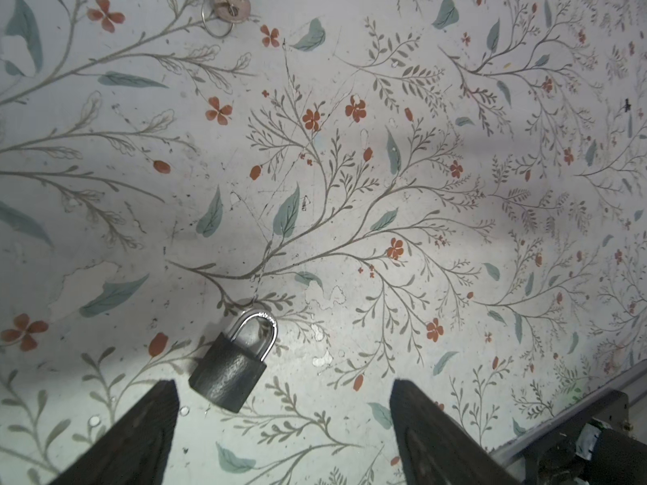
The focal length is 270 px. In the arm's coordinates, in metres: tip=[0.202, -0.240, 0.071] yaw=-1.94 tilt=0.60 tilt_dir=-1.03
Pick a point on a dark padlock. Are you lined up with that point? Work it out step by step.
Dark padlock: at (229, 374)
Where the gripper would land if it went straight down: (237, 336)
Error right in the image ≈ -0.008 m
Error up in the image ≈ -0.014 m
Image right, in the arm's axes = (cos(yaw), sin(yaw)) = (cos(-1.94), sin(-1.94)) = (-0.361, -0.933)
Image up, in the arm's axes = (-sin(yaw), cos(yaw)) = (0.933, -0.361)
Move = error right × image right + error up × image up = -0.008 × (-0.361, -0.933) + (-0.014) × (0.933, -0.361) = (-0.010, 0.013) m
New position = tip + move = (0.202, -0.240) + (-0.010, 0.013) = (0.192, -0.227) m
Length of the move = √((-0.010)² + 0.013²) = 0.016 m
Lined up (within 0.02 m)? 0.016 < 0.02, so yes
